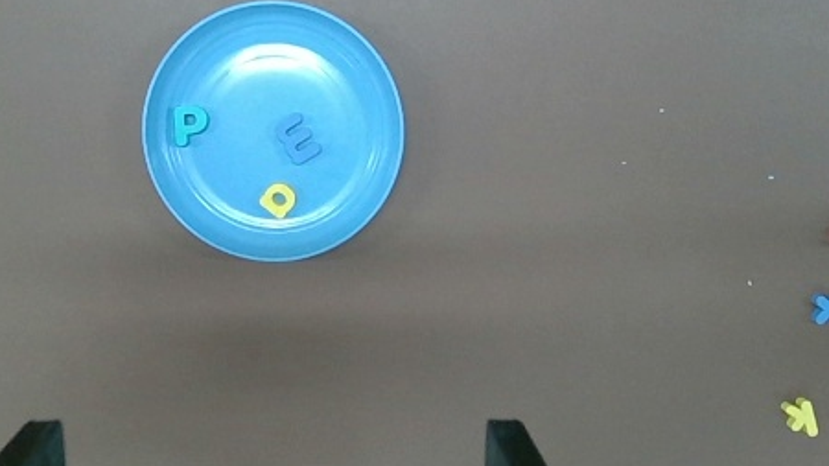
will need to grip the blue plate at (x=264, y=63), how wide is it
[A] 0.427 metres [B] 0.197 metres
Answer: B
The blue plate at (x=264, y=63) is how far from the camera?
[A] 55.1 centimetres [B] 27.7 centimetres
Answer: A
